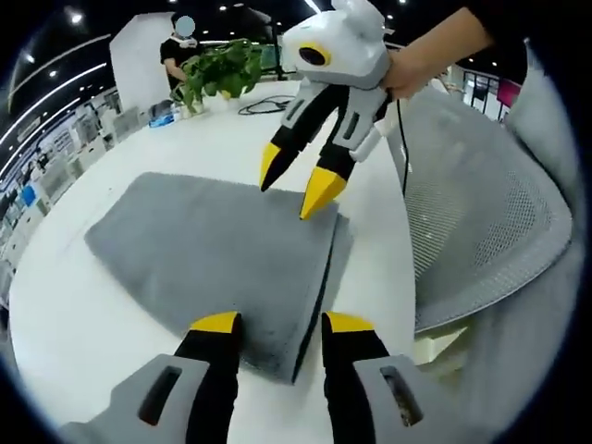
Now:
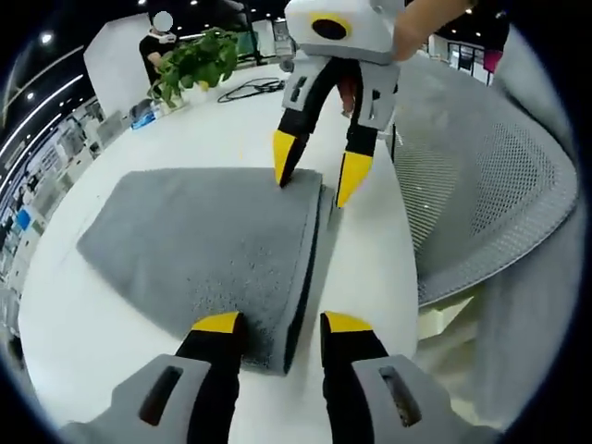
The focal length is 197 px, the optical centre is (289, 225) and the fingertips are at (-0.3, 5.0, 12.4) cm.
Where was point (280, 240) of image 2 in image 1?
[297, 260]
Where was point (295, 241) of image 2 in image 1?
[309, 263]
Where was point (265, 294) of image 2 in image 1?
[278, 306]
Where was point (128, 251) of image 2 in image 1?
[138, 249]
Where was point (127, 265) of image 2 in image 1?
[137, 263]
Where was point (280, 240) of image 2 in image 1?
[294, 260]
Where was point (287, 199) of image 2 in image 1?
[305, 223]
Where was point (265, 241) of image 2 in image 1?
[282, 260]
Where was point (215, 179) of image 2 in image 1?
[233, 193]
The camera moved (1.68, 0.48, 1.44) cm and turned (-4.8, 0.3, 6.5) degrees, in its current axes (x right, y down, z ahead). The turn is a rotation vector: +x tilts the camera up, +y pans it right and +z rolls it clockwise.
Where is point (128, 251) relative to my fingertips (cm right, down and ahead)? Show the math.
In image 1: (138, 249)
Lens distortion: too large to triangulate
Depth ~ 16.3 cm
Right of the camera ~ -18.0 cm
Down from the camera ~ 2.9 cm
From the fingertips = (right, down, depth) - fingertips = (-18.0, 2.9, 16.3) - (-0.3, 5.0, 12.4) = (-17.7, -2.1, 3.9) cm
Between the fingers? no
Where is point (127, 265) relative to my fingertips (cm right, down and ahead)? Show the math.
In image 1: (137, 263)
Lens distortion: too large to triangulate
Depth ~ 15.3 cm
Right of the camera ~ -17.3 cm
Down from the camera ~ 4.3 cm
From the fingertips = (right, down, depth) - fingertips = (-17.3, 4.3, 15.3) - (-0.3, 5.0, 12.4) = (-17.0, -0.7, 2.9) cm
Between the fingers? no
